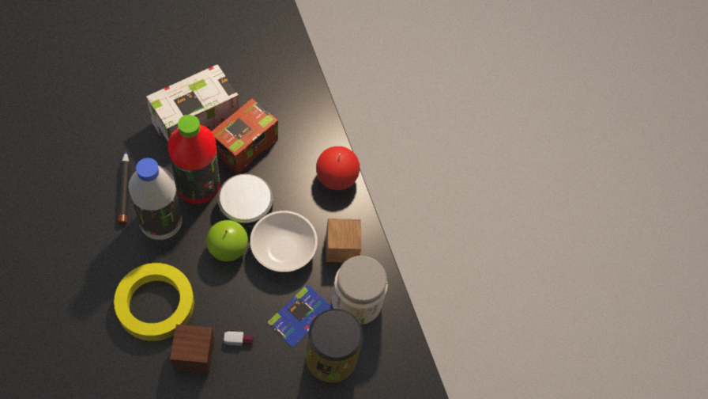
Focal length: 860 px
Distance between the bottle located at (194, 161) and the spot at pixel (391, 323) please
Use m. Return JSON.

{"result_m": 0.38}

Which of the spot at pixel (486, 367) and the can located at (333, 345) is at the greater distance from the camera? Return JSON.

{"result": "spot at pixel (486, 367)"}

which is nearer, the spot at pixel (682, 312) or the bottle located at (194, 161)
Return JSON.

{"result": "bottle located at (194, 161)"}

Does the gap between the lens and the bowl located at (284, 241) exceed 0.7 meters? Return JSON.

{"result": true}

